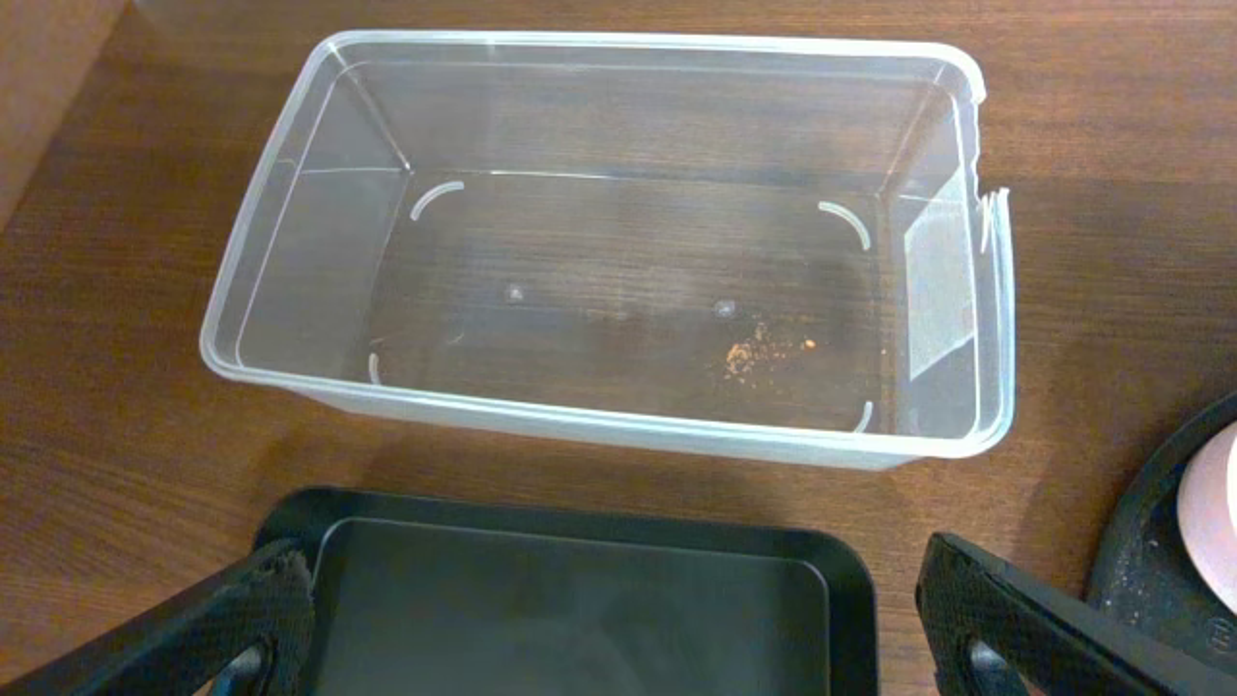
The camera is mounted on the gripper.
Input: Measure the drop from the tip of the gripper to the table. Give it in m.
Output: 0.216 m
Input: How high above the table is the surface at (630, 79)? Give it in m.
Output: 0.076 m
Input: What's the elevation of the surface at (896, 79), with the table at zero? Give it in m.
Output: 0.086 m
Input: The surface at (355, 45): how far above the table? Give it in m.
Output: 0.098 m
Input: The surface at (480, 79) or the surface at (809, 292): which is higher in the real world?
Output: The surface at (480, 79)
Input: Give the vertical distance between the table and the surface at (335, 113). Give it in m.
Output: 0.078 m
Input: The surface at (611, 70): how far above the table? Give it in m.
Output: 0.082 m
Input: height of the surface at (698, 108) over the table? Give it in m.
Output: 0.057 m
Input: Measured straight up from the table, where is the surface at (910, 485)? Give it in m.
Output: 0.000 m
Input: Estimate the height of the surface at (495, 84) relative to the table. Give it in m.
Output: 0.071 m
